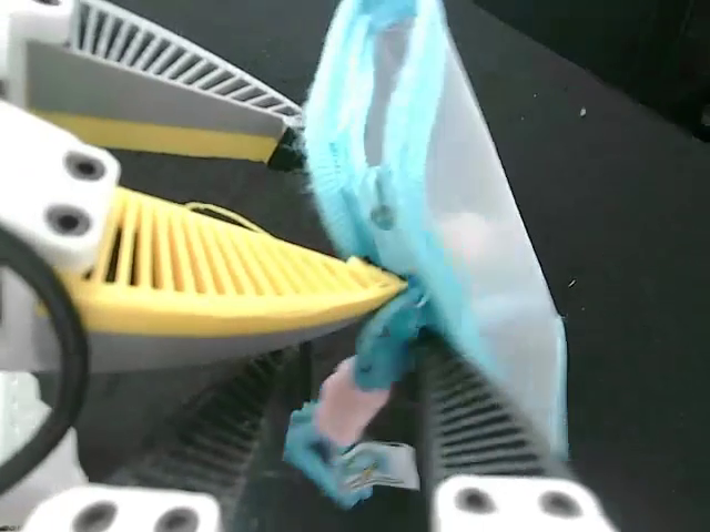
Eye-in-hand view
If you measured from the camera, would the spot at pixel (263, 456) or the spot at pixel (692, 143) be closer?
the spot at pixel (263, 456)
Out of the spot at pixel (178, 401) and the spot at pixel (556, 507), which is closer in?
the spot at pixel (556, 507)
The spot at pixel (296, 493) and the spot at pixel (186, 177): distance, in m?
0.214 metres
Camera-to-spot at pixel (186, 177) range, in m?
0.343 metres
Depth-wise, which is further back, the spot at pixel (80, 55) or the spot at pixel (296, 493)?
the spot at pixel (296, 493)
